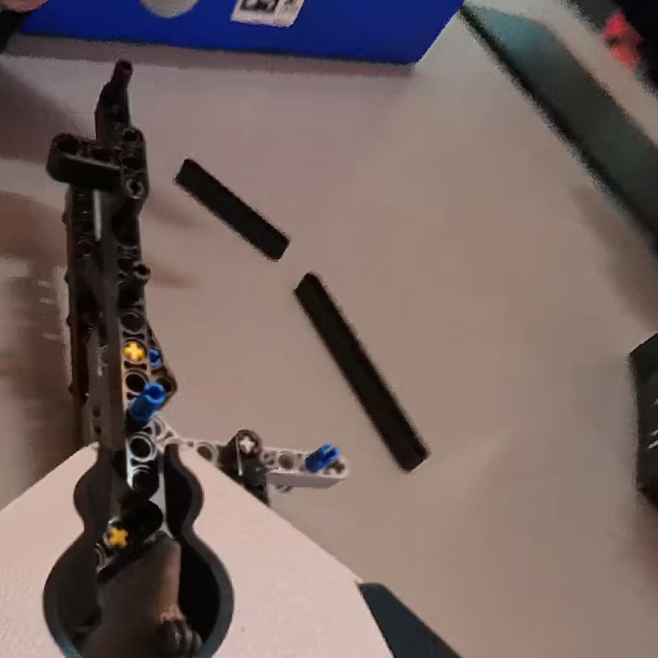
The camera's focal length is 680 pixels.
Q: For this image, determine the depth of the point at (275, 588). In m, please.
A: 0.089 m
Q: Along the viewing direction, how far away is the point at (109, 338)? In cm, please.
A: 15.7 cm
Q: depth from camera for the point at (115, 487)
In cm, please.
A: 13.4 cm
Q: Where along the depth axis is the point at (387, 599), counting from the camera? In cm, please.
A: 9.1 cm
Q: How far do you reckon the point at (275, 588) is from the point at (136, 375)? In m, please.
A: 0.075 m
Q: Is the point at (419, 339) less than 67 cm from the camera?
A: yes
